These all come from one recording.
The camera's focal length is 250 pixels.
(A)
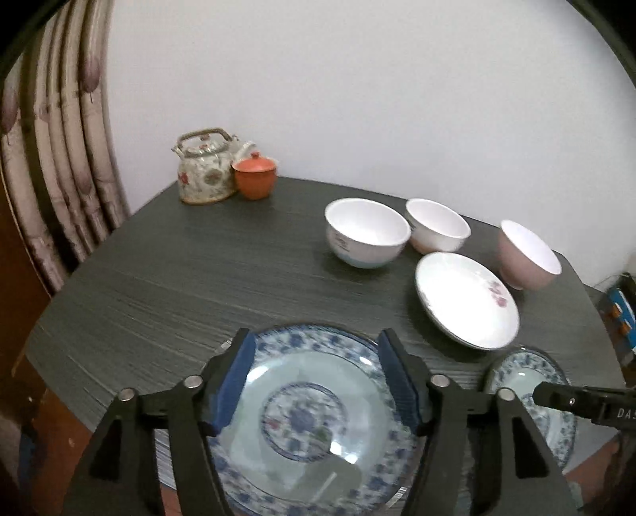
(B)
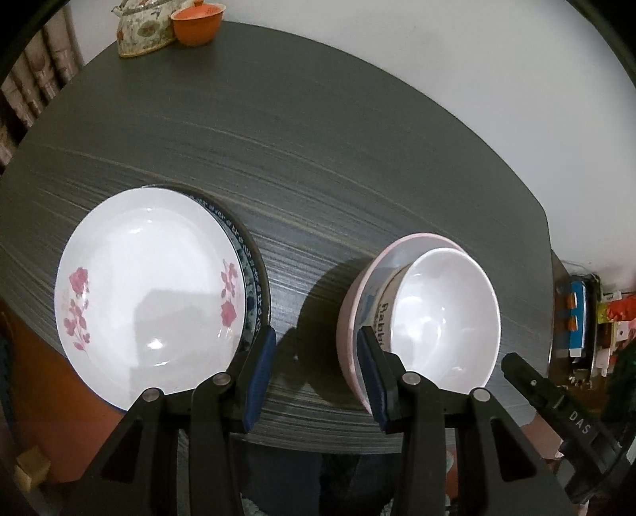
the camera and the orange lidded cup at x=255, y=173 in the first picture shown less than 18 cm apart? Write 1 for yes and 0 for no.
0

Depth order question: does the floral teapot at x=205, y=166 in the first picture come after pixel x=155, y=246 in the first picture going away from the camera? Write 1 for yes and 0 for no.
1

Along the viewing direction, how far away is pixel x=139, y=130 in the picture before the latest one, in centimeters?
Approximately 51.1 cm.

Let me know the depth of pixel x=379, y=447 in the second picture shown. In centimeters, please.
I'd estimate 17.4 cm.

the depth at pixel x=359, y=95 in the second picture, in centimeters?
29.3 cm.

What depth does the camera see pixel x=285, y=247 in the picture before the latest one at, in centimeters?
It's roughly 36.4 cm from the lens.

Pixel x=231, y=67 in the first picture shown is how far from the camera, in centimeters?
It's roughly 39.3 cm from the lens.

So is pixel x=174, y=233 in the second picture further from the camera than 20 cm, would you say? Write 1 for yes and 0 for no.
0

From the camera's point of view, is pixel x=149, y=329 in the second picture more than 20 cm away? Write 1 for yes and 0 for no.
0

